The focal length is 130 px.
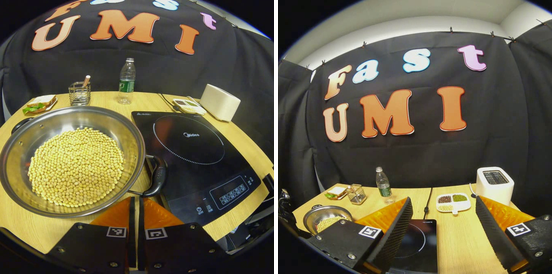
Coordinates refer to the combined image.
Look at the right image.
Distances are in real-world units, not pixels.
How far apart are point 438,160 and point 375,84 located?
0.731 metres

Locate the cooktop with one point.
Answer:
[421, 246]

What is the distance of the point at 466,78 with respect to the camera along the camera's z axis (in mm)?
730

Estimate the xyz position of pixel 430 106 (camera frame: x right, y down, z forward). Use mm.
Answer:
(87, -217, 784)

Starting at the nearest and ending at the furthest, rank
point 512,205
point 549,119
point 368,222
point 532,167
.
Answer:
point 368,222, point 512,205, point 549,119, point 532,167

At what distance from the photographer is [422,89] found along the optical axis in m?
0.784

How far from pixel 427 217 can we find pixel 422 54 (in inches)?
43.95

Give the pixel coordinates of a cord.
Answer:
(426, 209)

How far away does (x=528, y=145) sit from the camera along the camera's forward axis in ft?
2.119

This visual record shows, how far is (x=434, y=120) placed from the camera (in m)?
0.787

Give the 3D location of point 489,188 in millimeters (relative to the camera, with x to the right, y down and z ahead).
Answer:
(243, 201, 352)

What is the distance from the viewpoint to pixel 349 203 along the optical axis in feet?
2.011

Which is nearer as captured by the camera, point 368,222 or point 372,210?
point 368,222

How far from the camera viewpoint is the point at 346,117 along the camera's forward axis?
2.853 ft

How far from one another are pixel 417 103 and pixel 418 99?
3.7 cm

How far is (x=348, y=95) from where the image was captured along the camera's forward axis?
2.809ft

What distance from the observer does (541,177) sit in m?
0.495

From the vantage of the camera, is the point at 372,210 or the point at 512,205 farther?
the point at 372,210

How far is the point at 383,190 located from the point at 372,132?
44.1cm

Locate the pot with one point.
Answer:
[323,216]
